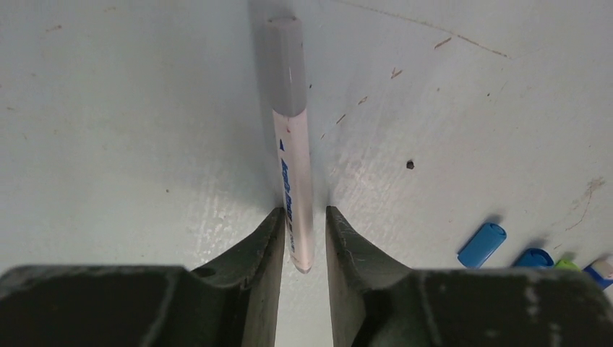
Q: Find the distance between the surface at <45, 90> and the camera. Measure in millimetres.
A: About 103mm from the camera.
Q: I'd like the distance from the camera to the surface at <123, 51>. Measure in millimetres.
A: Roughly 100mm from the viewpoint.
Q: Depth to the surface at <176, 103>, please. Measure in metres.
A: It's roughly 0.112m from the lens.
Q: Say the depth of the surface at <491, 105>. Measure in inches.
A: About 5.2in.
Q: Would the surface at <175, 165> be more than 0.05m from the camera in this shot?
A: Yes
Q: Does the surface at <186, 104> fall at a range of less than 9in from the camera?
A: Yes
